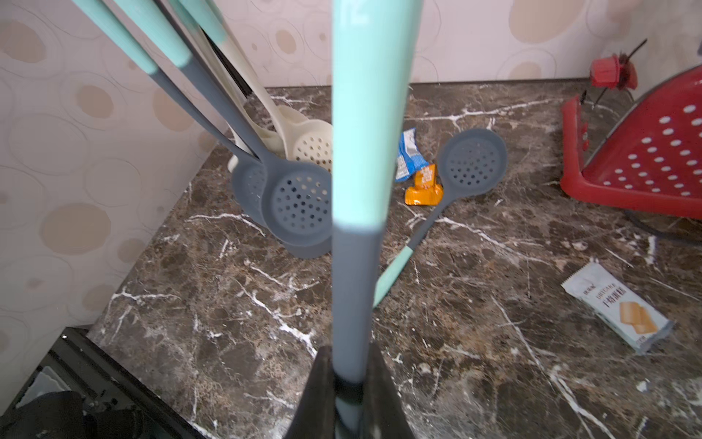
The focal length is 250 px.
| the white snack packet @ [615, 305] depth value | 10.9in |
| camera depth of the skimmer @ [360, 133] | 1.8in |
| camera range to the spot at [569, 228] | 13.4in |
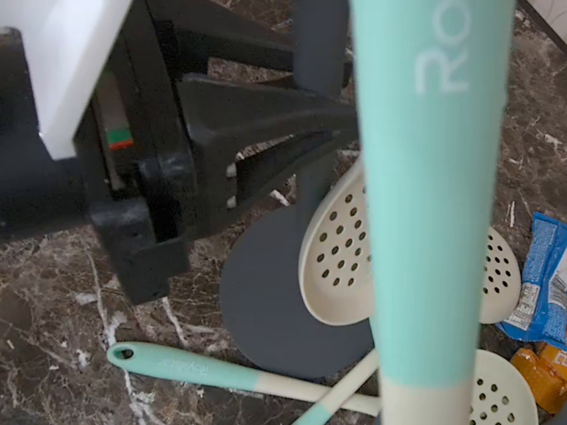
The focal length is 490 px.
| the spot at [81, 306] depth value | 16.9in |
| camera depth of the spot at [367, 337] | 16.0in |
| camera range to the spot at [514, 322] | 15.3in |
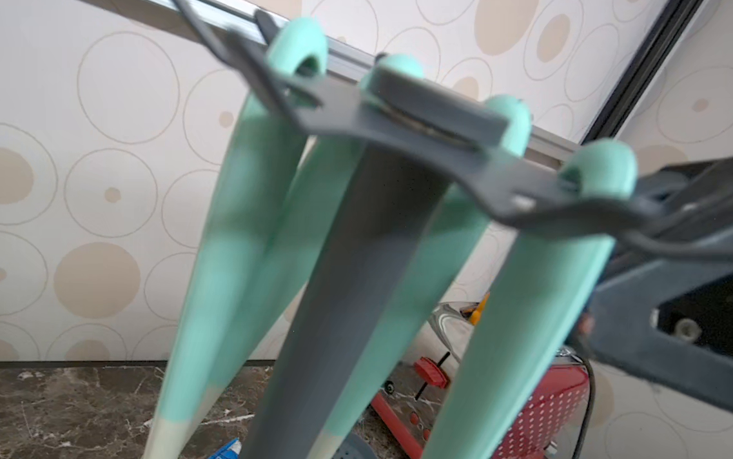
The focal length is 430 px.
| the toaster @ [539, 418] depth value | 24.6in |
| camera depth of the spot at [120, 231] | 19.1in |
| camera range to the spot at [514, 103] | 4.4in |
